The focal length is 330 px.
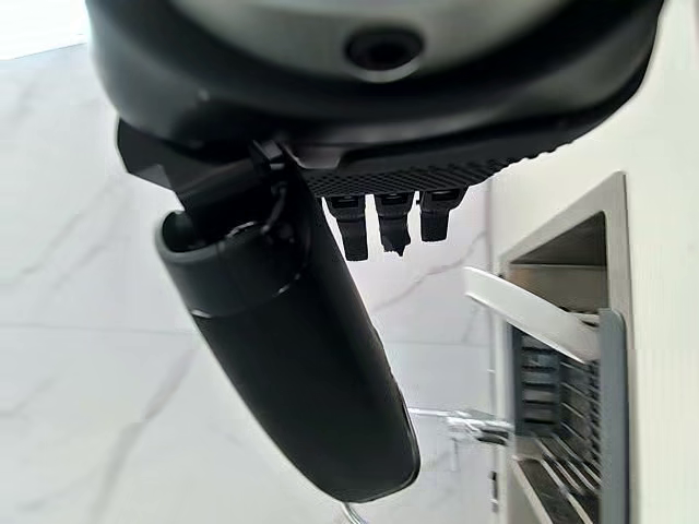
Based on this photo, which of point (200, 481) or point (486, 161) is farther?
point (200, 481)

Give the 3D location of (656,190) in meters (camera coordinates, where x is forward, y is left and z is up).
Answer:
(0.166, -0.158, 0.043)

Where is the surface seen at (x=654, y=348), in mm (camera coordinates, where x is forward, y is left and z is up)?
(168, -159, -38)

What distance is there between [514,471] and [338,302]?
54.6 centimetres

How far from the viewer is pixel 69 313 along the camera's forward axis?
2.617ft

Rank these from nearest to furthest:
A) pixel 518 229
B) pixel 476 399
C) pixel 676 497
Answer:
pixel 676 497 → pixel 518 229 → pixel 476 399

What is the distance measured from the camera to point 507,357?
0.477 meters

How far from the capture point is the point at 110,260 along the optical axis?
2.581 ft

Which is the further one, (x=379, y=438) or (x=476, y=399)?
(x=476, y=399)

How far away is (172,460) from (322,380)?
2.735 ft

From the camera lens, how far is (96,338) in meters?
0.774

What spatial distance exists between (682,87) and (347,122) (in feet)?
0.635

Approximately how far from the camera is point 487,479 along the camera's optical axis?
1.974ft

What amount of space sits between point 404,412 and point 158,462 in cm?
84.3

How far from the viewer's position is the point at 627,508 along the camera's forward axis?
0.618 feet

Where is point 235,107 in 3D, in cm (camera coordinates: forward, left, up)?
(4.5, 1.5, 2.3)

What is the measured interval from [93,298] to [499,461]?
942 millimetres

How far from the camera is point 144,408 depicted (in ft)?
2.401

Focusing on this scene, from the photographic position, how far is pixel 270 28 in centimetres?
3.7

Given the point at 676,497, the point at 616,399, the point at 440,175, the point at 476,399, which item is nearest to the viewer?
the point at 440,175

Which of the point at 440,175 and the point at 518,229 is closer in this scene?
the point at 440,175

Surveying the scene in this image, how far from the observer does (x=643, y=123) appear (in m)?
0.175

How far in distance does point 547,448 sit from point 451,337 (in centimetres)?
23.1
